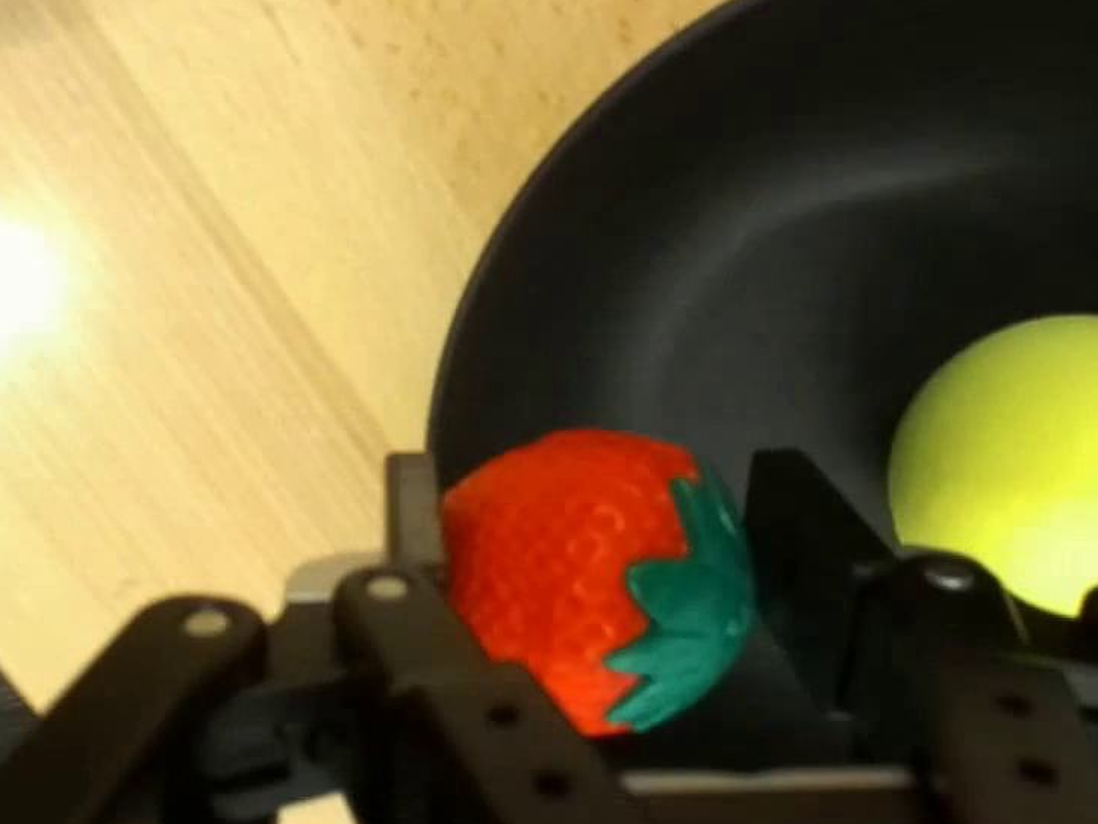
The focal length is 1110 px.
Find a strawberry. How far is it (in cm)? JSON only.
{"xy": [595, 546], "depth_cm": 14.4}
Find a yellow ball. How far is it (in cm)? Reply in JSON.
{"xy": [1080, 455], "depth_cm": 18.4}
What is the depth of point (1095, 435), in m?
0.184
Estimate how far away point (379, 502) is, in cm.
24.7
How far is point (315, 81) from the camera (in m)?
0.224
